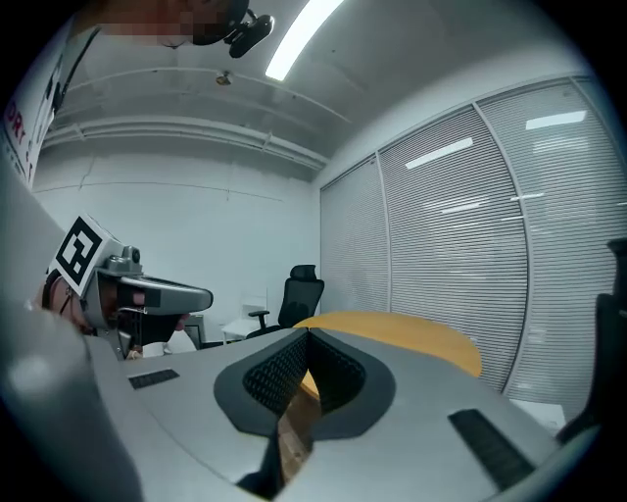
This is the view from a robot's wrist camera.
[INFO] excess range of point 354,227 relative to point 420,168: 2.1 ft
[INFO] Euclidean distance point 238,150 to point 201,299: 7.8 ft
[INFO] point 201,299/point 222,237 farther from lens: point 222,237
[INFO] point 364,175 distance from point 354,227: 1.8 ft
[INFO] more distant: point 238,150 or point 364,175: point 238,150
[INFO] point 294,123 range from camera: 5.7 ft
